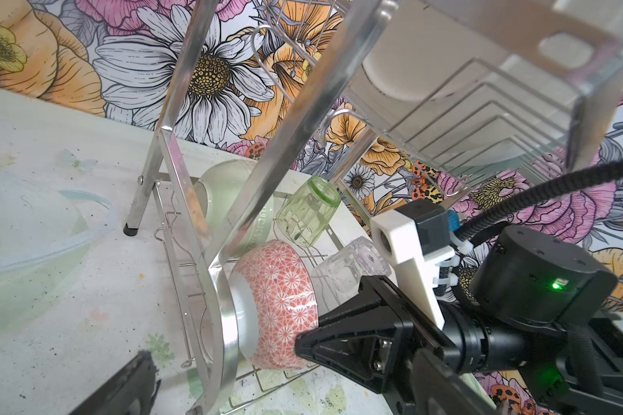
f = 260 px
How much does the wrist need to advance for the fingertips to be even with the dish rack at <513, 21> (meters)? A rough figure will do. About 0.03 meters, forward only.
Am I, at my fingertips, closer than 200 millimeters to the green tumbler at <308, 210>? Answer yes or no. no
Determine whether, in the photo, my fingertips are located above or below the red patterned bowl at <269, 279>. In the photo, the fingertips are below the red patterned bowl at <269, 279>.
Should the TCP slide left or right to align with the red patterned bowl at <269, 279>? Confirmed: left.
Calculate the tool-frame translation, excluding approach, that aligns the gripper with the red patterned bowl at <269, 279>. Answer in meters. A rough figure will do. It's 0.01 meters to the left and 0.05 meters down.
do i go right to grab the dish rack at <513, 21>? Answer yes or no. yes
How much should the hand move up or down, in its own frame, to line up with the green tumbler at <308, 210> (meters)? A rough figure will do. In the tool frame, the vertical correction needed to align with the green tumbler at <308, 210> is 0.09 meters down.
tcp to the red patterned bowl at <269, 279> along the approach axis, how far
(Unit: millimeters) 110 millimeters or so.
